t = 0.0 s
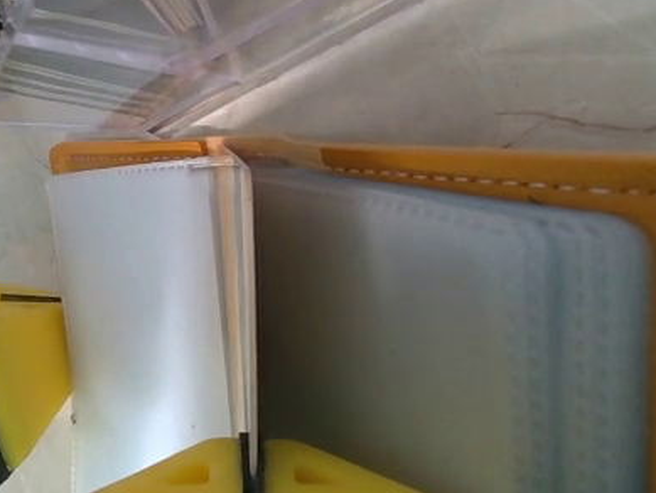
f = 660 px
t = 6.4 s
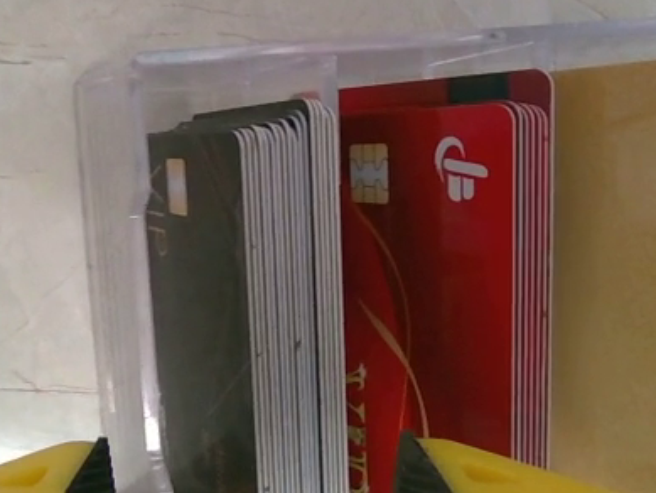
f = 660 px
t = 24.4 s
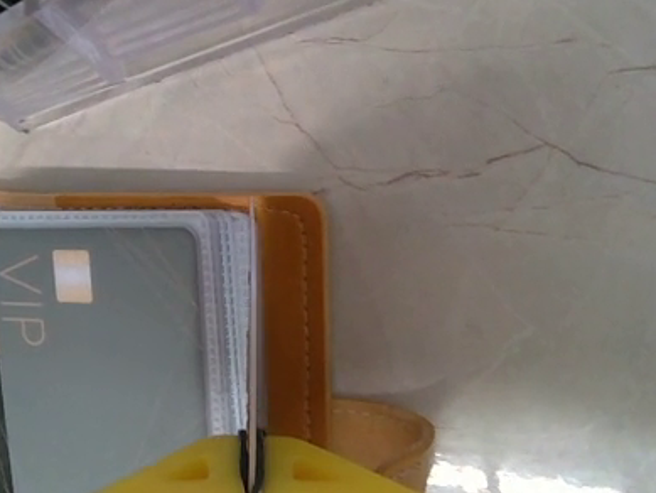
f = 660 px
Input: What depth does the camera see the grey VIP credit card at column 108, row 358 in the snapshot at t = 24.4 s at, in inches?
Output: 5.2 inches.
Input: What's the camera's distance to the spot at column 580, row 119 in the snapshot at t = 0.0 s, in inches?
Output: The spot at column 580, row 119 in the snapshot at t = 0.0 s sits about 3.3 inches away.
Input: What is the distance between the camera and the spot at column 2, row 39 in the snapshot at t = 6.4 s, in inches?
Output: I'd say 5.7 inches.
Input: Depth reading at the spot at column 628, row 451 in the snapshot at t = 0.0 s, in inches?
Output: About 2.6 inches from the camera.
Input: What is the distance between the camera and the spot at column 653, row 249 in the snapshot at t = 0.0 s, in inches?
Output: Estimated at 2.5 inches.
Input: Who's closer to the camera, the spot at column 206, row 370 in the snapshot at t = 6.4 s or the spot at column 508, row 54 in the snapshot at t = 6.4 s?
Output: The spot at column 206, row 370 in the snapshot at t = 6.4 s.
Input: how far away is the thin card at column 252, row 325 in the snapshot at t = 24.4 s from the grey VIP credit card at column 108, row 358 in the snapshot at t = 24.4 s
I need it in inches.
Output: I get 1.3 inches.
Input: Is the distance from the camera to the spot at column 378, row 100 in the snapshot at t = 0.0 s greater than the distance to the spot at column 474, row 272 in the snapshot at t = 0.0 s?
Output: yes
